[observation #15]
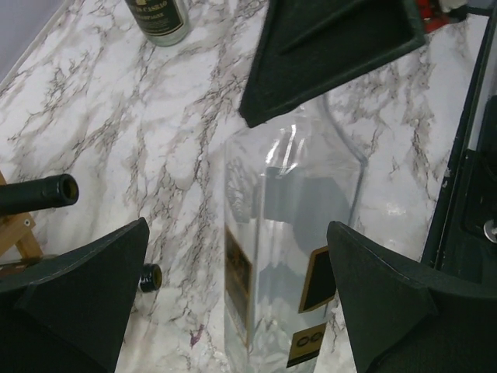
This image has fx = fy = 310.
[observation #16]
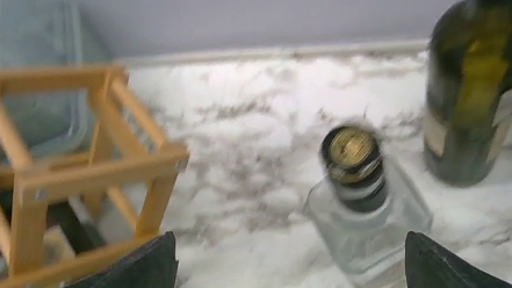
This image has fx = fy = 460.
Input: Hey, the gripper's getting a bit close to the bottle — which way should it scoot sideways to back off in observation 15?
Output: right
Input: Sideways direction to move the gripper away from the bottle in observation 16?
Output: left
